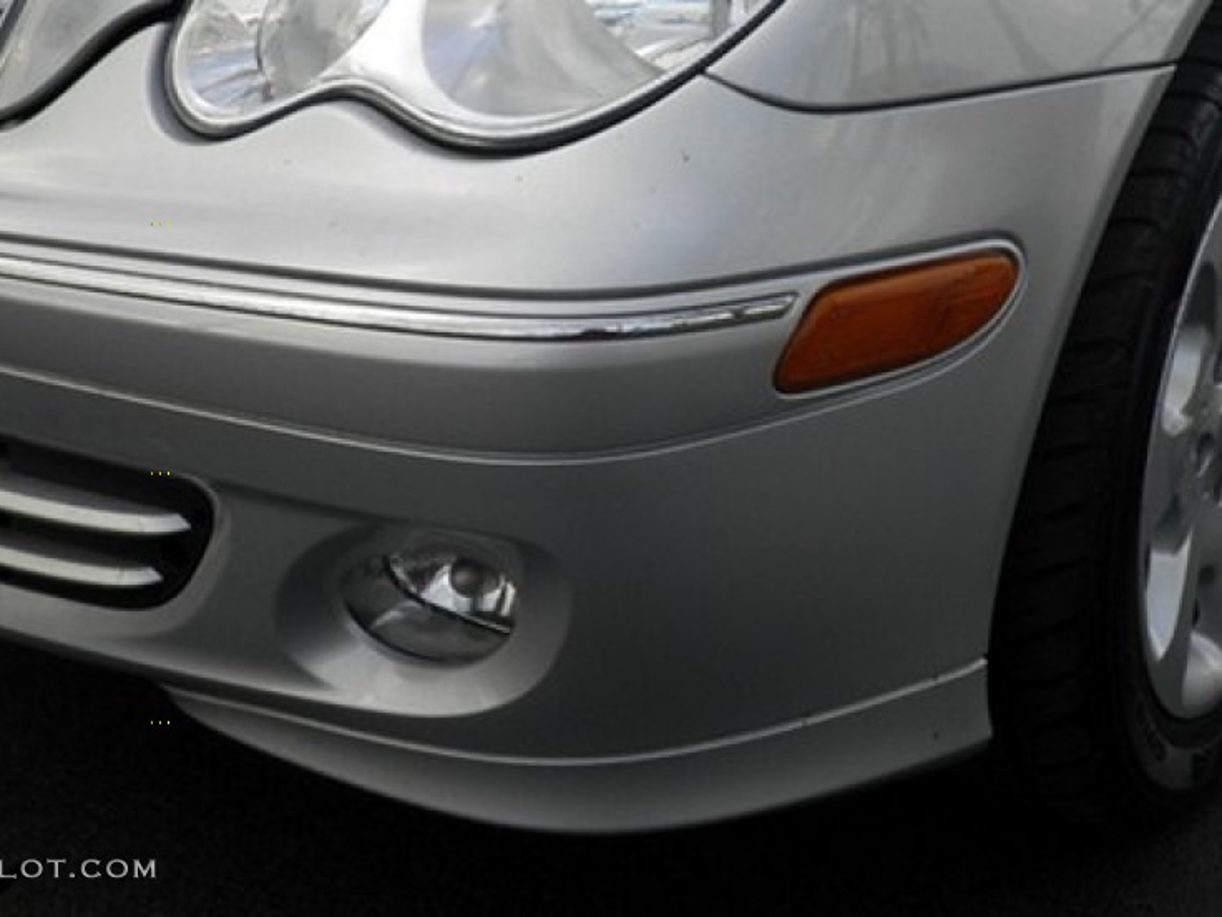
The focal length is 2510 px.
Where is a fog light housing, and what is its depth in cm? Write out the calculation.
Position in the image: (434, 603)
Edges: (342, 590), (515, 615)
Apparent size = √((515 - 342)² + (615 - 590)²) = 175 px
Physical size ≈ 11.3 cm
Depth = focal length × physical size / apparent size = 2510 × 11.3 / 175 = 162.1 cm
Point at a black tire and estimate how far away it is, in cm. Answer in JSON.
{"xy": [1187, 424], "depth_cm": 184.5}
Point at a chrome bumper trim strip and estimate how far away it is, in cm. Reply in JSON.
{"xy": [339, 306], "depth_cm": 151.4}
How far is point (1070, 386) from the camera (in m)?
1.69
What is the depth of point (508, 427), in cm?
149.2
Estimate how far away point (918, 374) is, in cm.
158.3
